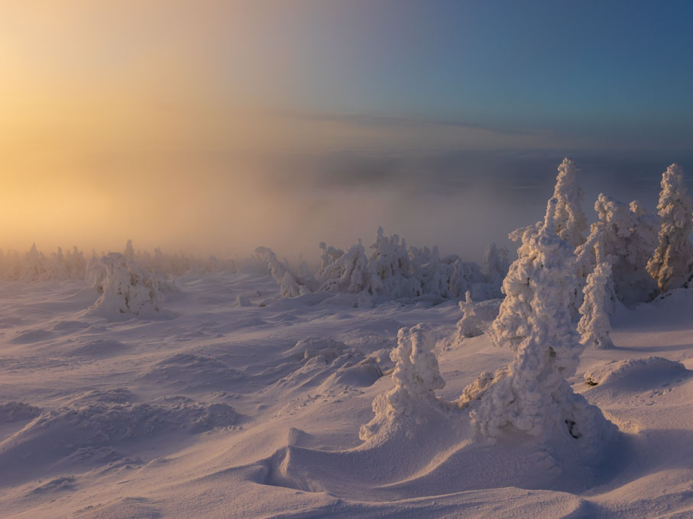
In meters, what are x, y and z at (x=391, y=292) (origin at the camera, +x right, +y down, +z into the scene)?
(2.36, 1.76, 26.90)

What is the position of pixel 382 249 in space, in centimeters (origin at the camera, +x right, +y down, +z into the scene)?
(193, -50, 2764)

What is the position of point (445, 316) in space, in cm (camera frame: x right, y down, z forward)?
(416, 242, 2170)

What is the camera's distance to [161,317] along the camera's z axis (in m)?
23.0

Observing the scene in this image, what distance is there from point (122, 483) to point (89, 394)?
5073 mm

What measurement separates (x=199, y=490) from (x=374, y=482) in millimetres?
2075

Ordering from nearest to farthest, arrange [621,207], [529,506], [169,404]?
1. [529,506]
2. [169,404]
3. [621,207]

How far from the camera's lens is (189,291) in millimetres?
30994

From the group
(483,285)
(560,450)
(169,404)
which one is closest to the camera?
(560,450)

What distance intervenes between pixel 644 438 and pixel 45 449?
30.5 ft

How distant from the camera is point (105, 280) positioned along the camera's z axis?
22935mm

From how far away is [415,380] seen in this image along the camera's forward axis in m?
7.31

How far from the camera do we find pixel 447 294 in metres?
27.8

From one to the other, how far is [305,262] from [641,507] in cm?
3429

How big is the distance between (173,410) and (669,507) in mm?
9028

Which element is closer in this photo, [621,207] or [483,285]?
[621,207]

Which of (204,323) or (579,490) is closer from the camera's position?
(579,490)

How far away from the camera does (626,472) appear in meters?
6.07

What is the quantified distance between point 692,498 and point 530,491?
1425mm

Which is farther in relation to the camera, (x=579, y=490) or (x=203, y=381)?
(x=203, y=381)

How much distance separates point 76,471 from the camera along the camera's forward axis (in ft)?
26.6

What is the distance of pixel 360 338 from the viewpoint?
18.1m

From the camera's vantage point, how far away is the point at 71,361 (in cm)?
1569
